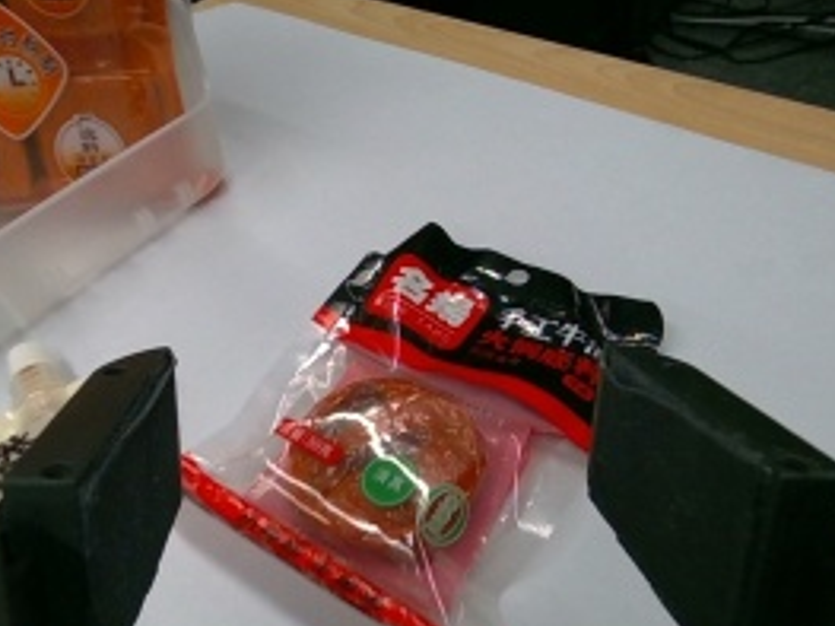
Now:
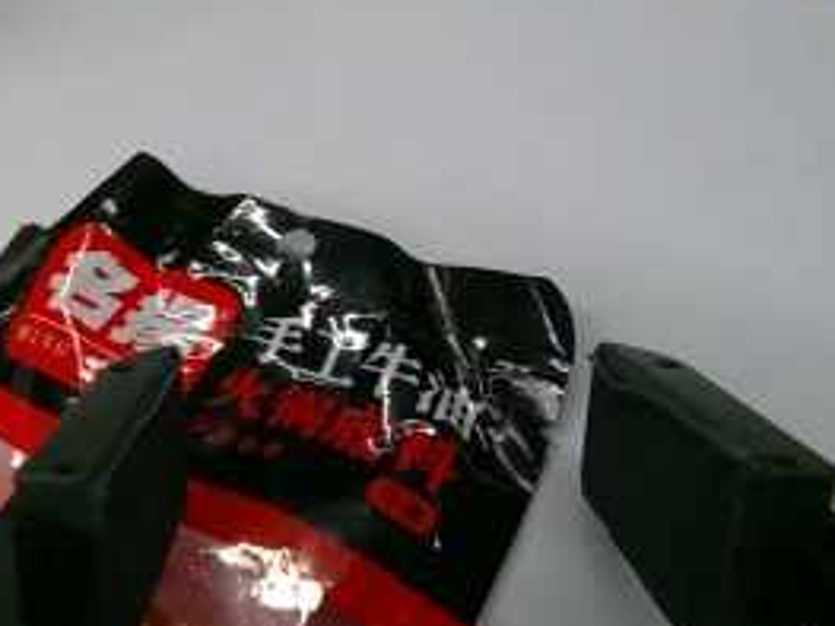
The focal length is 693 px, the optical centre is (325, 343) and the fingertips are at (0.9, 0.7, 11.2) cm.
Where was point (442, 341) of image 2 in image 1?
[596, 327]
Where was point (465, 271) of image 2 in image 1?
[608, 297]
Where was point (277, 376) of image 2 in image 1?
[512, 334]
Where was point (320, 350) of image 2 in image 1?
[534, 324]
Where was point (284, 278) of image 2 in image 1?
[512, 291]
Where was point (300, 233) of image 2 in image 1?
[520, 271]
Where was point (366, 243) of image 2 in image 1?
[557, 280]
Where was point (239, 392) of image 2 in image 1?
[493, 338]
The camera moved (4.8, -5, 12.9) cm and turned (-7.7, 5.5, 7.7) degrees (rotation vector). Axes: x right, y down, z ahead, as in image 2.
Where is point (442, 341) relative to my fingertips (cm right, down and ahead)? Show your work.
In image 1: (596, 327)
Lens distortion: small
With the camera's turn undone = (596, 327) rotated by (7.7, -5.5, -7.7) degrees = (515, 204)
Parallax in y = 204 - 341 = -137 px
Pixels from centre = 204 - 343 = -139 px
Depth = (focal length * move down - pixels from centre * move ahead) / parallax = (693 * (-5) - (-139) * 12.9) / (-137) = (-3465 - (-1793.1)) / (-137) = -1671.9 / (-137) = 12.2 cm
Right of the camera = (x - centre x) * depth / focal length = (442 - 325) * 12.2 / 693 = 2.1 cm
Down from the camera = (y - centre y) * depth / focal length = (341 - 343) * 12.2 / 693 = 0.0 cm
From the fingertips = (right, down, depth) - fingertips = (2.1, 0.0, 12.2) - (0.9, 0.7, 11.2) = (1.2, -0.7, 1.0) cm
Between the fingers? maybe
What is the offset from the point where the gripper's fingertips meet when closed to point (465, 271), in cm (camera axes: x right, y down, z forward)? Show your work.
In image 1: (608, 297)
Lens distortion: small
With the camera's turn undone = (608, 297) rotated by (7.7, -5.5, -7.7) degrees = (524, 172)
Parallax in y = 172 - 271 = -99 px
Pixels from centre = 172 - 343 = -171 px
Depth = (focal length * move down - pixels from centre * move ahead) / parallax = (693 * (-5) - (-171) * 12.9) / (-99) = (-3465 - (-2205.9)) / (-99) = -1259.1 / (-99) = 12.7 cm
Right of the camera = (x - centre x) * depth / focal length = (465 - 325) * 12.7 / 693 = 2.6 cm
Down from the camera = (y - centre y) * depth / focal length = (271 - 343) * 12.7 / 693 = -1.3 cm
From the fingertips = (right, down, depth) - fingertips = (2.6, -1.3, 12.7) - (0.9, 0.7, 11.2) = (1.7, -2.0, 1.5) cm
Between the fingers? no
